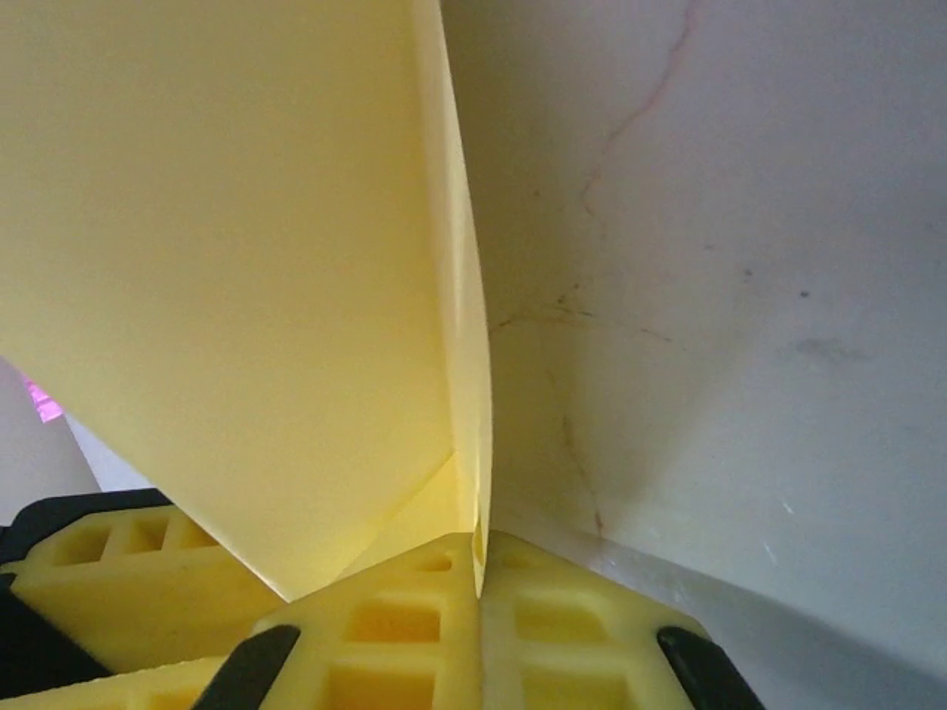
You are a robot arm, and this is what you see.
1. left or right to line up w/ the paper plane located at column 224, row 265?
Left.
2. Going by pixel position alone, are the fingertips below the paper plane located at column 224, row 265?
Yes.
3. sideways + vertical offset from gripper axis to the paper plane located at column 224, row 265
3.9 cm to the left; 4.5 cm up.
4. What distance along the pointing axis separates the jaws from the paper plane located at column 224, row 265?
Approx. 1.7 cm.
